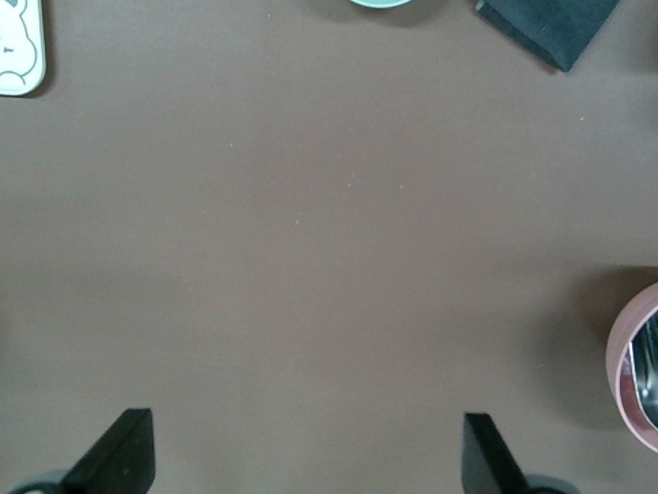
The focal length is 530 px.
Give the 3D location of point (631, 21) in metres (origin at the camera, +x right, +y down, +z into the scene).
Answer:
(0.295, -0.220, 0.492)

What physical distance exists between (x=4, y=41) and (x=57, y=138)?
0.107 metres

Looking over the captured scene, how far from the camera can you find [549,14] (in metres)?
0.478

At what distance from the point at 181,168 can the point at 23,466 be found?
0.443 metres

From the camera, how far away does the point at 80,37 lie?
53.8 centimetres

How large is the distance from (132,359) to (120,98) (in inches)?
11.77

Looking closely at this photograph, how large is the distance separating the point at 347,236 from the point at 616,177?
288 mm

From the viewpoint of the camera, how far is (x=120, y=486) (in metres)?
0.130

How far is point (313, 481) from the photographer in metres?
0.655

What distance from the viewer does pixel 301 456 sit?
647mm

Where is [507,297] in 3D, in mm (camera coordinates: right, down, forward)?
(198, 55, 576)

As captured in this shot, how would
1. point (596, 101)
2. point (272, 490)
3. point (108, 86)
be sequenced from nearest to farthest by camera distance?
point (596, 101) → point (108, 86) → point (272, 490)

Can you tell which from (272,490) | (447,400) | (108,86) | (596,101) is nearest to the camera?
(596,101)

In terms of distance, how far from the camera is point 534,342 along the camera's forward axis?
0.587 metres

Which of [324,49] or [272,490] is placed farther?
[272,490]

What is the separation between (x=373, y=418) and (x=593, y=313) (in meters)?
0.278

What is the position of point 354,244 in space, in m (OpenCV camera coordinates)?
(0.028, -0.003, 0.573)

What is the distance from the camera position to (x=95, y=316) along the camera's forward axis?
2.032ft

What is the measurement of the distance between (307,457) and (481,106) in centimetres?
45.5

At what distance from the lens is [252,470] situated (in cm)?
65.8

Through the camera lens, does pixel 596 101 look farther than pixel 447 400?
No

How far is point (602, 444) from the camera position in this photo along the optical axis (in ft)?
2.013

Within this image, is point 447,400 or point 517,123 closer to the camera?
point 517,123
